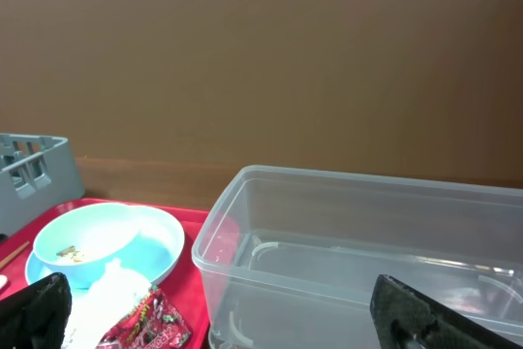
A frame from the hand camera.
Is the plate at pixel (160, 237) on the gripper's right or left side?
Left.
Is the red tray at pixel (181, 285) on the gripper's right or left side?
Left.
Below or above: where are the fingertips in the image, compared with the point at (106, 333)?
Above.
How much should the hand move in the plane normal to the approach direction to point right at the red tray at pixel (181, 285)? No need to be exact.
4 cm to the left / 18 cm down.
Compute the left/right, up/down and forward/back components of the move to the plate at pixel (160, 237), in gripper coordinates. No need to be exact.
8 cm to the left / 17 cm down / 27 cm forward.
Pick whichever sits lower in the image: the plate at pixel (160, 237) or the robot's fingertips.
The robot's fingertips.
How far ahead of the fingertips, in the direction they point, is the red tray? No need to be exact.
About 19 cm.
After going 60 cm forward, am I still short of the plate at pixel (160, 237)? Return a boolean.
False
